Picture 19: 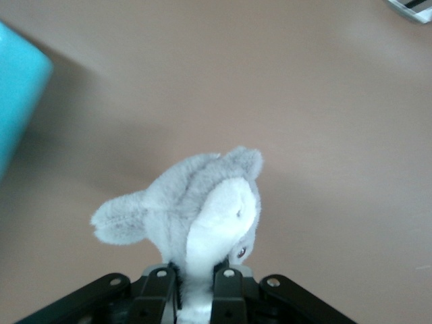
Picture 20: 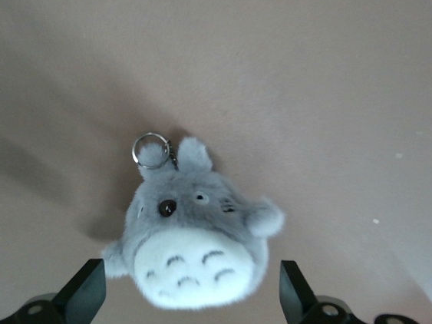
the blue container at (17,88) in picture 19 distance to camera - 0.289 meters.
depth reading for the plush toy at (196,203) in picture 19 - 0.127 meters.
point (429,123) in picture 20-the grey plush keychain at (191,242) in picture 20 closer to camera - The grey plush keychain at (191,242) in picture 20.
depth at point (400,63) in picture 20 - 0.214 meters.
